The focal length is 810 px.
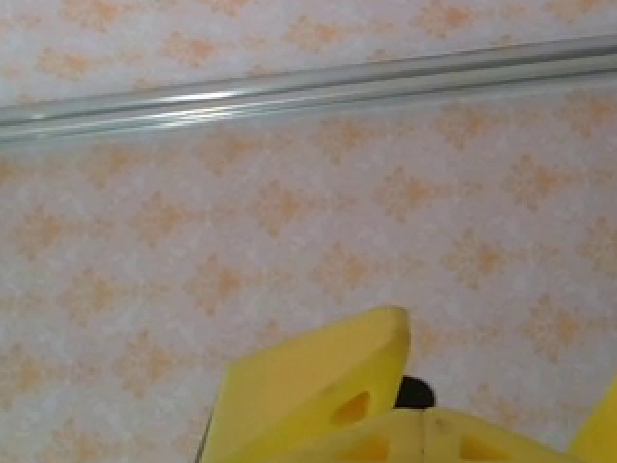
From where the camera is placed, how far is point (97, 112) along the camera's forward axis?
0.860m

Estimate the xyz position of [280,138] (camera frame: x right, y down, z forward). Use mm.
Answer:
(-27, -95, 827)

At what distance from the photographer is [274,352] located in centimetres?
14.1

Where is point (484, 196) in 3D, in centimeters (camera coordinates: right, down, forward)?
(16.7, -3.3, 75.2)

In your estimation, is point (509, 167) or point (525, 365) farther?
point (509, 167)

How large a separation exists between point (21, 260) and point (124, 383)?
176 millimetres

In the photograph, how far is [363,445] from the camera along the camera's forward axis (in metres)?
0.084

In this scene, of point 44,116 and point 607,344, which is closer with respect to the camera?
point 607,344

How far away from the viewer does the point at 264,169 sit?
0.819 m

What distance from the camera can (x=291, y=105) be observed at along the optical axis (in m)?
0.823

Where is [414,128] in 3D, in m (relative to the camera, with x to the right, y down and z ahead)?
(0.106, -0.103, 0.796)

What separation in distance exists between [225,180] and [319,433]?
712 mm

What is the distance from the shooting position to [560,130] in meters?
0.757

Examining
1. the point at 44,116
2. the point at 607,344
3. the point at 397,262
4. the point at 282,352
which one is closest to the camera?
the point at 282,352

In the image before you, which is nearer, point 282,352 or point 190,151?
point 282,352

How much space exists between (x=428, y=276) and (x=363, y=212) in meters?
0.092

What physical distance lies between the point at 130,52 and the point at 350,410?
2.354ft

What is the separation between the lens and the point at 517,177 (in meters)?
0.750

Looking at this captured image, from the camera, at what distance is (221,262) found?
794 millimetres

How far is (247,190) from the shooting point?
0.815 meters

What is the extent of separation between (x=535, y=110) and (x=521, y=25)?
86mm

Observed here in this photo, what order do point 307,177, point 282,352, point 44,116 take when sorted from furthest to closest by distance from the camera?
1. point 44,116
2. point 307,177
3. point 282,352

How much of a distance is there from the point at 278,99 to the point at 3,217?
1.002 ft
